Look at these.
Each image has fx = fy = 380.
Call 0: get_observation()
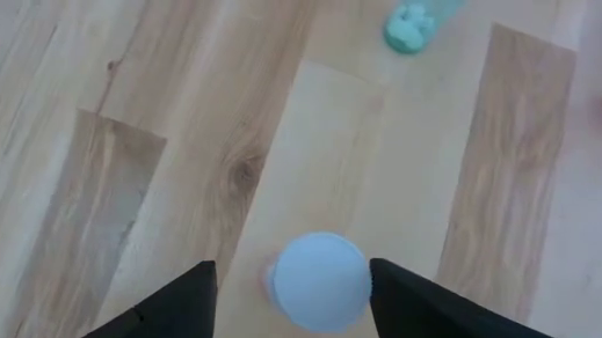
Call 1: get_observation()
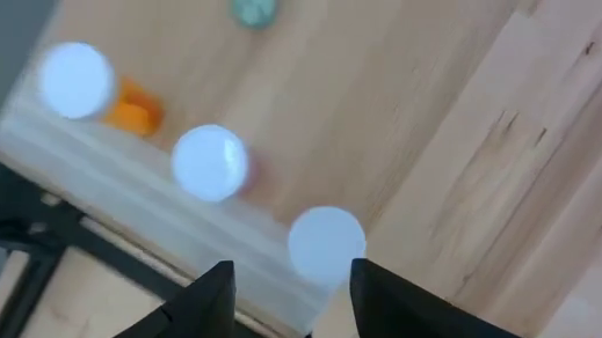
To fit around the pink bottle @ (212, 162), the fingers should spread 1.1 in.
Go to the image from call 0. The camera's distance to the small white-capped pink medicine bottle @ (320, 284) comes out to 3.9 in.
